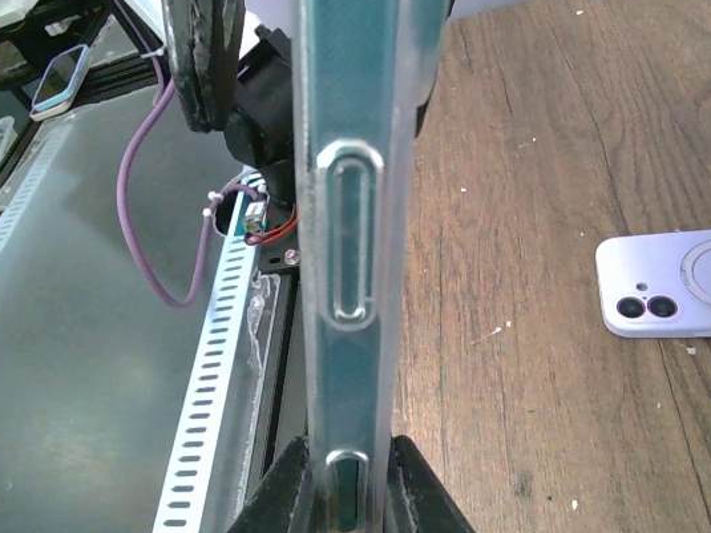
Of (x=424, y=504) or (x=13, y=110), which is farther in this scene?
(x=13, y=110)

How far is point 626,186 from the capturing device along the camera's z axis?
1.331 ft

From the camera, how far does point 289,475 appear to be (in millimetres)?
75

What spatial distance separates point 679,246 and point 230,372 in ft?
1.115

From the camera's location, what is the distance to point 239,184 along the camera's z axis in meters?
0.552

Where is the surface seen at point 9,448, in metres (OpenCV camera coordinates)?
(-0.305, 0.161, 0.441)

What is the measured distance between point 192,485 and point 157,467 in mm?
38

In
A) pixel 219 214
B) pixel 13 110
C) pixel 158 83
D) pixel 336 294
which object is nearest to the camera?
pixel 336 294

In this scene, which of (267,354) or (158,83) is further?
(158,83)

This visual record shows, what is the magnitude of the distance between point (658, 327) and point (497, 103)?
0.899 ft

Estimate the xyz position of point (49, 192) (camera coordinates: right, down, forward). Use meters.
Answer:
(-0.410, -0.100, 0.682)

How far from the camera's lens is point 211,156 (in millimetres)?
607

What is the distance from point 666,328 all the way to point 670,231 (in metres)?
0.086

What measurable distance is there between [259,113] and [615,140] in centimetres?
29.1

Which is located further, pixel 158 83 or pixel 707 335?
pixel 158 83

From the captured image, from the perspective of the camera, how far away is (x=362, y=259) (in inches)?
2.43

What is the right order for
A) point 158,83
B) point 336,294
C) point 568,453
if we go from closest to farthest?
point 336,294
point 568,453
point 158,83

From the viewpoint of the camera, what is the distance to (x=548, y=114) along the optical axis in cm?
47.7

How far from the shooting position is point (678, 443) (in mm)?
293

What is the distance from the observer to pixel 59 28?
45.10 inches

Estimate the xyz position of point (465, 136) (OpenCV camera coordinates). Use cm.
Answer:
(10.4, -12.3, 49.4)

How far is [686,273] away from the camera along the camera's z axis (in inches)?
13.28

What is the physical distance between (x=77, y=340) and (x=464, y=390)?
37.5 cm
